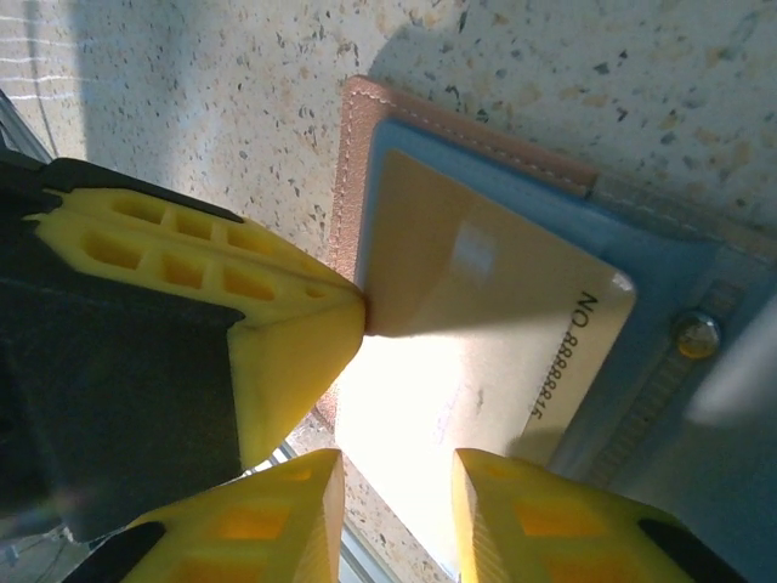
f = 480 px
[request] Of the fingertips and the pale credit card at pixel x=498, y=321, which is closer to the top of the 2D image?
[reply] the pale credit card at pixel x=498, y=321
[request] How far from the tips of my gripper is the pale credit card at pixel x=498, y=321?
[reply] approx. 3.7 centimetres
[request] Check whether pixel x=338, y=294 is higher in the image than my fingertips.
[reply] yes
